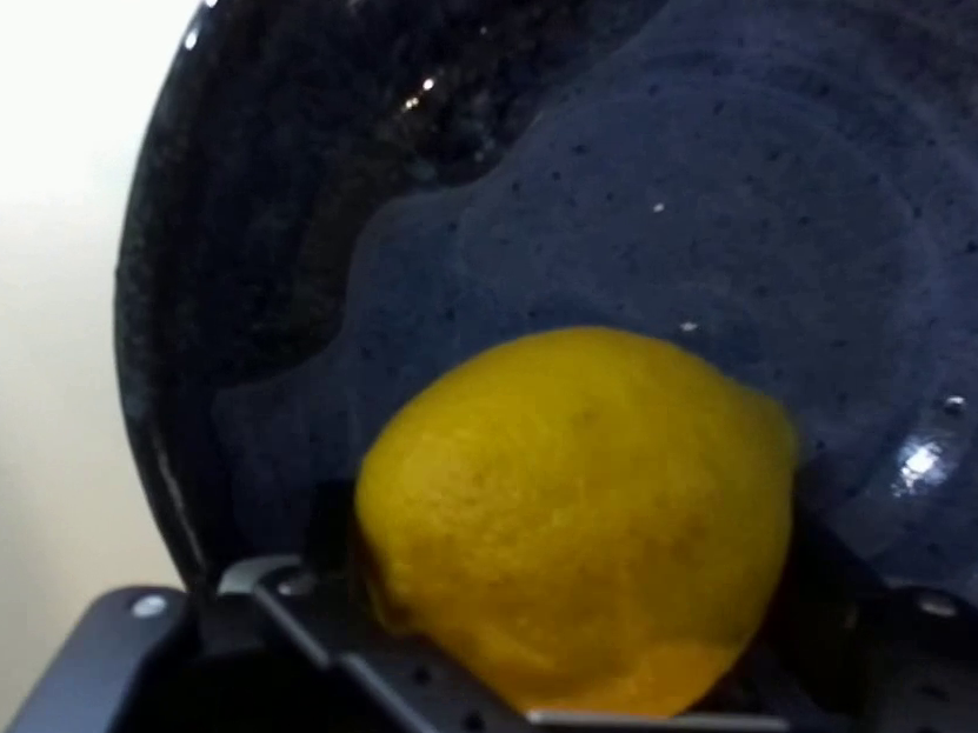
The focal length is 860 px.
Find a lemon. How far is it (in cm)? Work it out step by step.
Pixel: (580, 517)
Edges: (398, 411), (761, 624)
Apparent span = √((761 - 398)² + (624 - 411)²) = 421 px
Real span ≈ 6.8 cm
Depth = focal length · real span / apparent span = 860 · 6.8 / 421 = 13.9 cm
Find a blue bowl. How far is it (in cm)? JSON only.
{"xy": [709, 211], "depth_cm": 16.9}
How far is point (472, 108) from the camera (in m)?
0.17
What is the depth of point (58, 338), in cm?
20.3
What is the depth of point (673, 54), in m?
0.17
